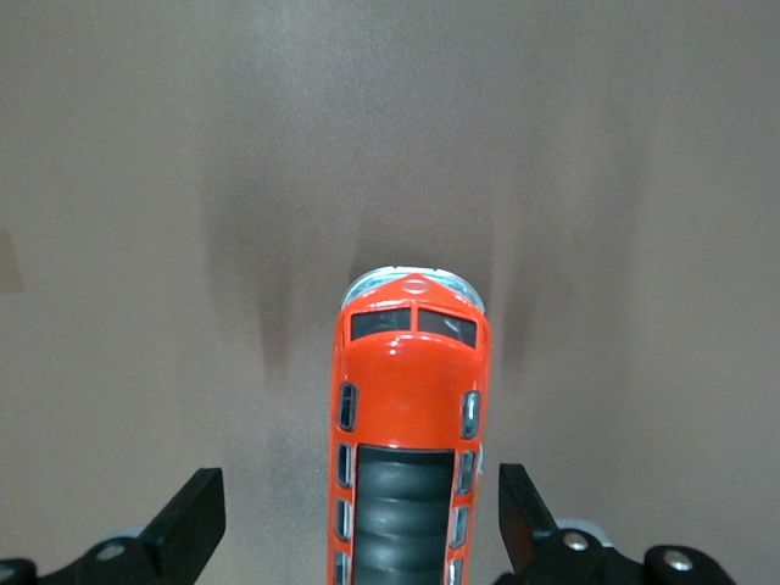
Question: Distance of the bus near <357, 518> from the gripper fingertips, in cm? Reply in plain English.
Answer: About 3.2 centimetres from the bus near <357, 518>.

